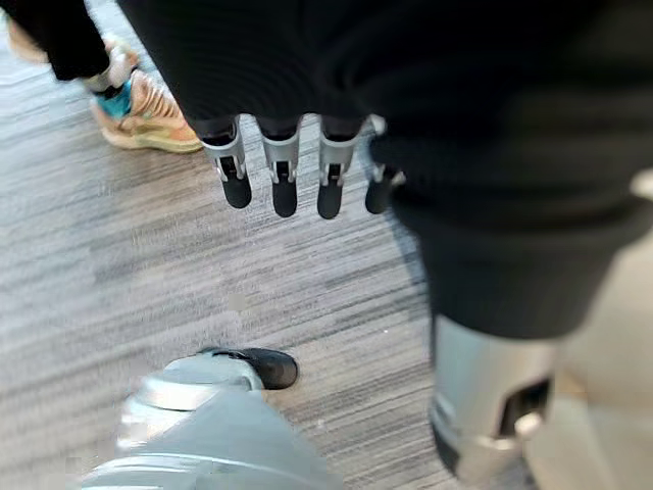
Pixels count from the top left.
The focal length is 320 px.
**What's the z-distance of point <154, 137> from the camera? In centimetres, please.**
Approximately 60.6 cm.

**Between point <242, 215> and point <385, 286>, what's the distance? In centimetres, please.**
Approximately 30.3 cm.

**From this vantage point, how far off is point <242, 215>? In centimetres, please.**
Approximately 61.6 cm.

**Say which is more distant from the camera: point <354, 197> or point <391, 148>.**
Point <354, 197>.

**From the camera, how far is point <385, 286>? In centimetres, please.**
Approximately 58.6 cm.

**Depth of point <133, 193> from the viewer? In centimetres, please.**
Approximately 61.9 cm.

